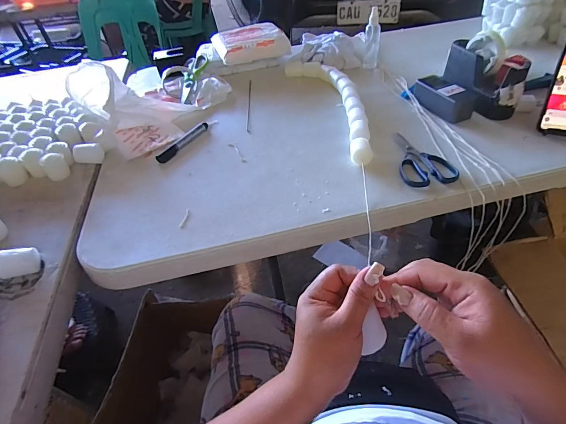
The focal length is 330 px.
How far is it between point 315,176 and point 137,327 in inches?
24.63

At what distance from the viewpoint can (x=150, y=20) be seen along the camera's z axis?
5.423 feet

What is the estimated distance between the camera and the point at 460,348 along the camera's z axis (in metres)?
0.218

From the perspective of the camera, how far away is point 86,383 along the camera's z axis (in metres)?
1.092

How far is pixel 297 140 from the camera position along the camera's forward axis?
2.179 feet

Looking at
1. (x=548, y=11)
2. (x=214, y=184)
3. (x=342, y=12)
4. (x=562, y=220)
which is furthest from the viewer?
(x=342, y=12)

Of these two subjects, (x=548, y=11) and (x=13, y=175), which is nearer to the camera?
(x=13, y=175)

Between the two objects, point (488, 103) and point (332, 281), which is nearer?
point (332, 281)

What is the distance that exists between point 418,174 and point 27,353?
59.0 cm

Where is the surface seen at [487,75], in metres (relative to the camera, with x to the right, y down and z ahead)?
(0.425, -0.286, 0.661)

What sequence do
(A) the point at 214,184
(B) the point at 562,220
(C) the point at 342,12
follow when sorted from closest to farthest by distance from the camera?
(A) the point at 214,184
(B) the point at 562,220
(C) the point at 342,12

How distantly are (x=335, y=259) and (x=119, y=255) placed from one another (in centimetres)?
97.0

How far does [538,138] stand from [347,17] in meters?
2.036

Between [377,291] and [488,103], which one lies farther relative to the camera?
[488,103]

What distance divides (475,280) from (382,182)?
32.7 cm

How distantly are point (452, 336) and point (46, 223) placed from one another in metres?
0.603

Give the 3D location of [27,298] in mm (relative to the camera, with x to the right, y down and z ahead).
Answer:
(-334, 112, 448)

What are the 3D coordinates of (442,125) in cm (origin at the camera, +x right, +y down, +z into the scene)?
(32.9, -18.0, 66.1)

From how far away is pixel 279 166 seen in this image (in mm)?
606

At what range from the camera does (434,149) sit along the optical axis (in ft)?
1.952

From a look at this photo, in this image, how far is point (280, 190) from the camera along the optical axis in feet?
1.835

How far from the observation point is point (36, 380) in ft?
1.266

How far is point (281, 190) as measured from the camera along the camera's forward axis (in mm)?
560
